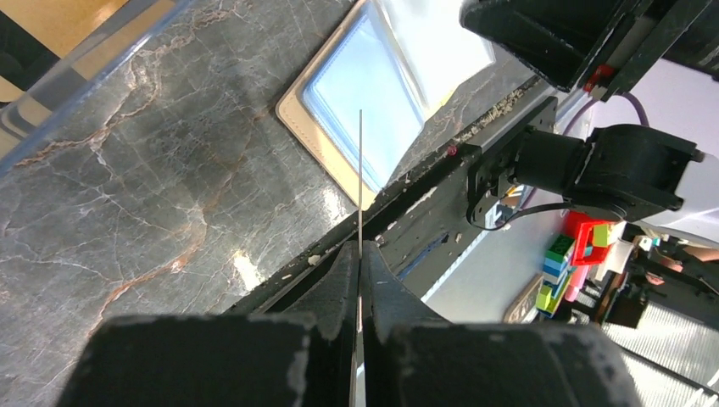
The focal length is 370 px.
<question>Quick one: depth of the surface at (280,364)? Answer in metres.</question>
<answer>0.031 metres</answer>
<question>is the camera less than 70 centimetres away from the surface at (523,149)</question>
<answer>Yes</answer>
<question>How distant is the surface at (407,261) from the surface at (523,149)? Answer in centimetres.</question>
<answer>18.6 centimetres</answer>
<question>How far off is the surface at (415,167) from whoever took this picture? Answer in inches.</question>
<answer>12.2 inches</answer>
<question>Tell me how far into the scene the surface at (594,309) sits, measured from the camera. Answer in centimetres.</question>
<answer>320.9 centimetres</answer>
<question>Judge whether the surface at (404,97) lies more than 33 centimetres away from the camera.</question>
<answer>No</answer>
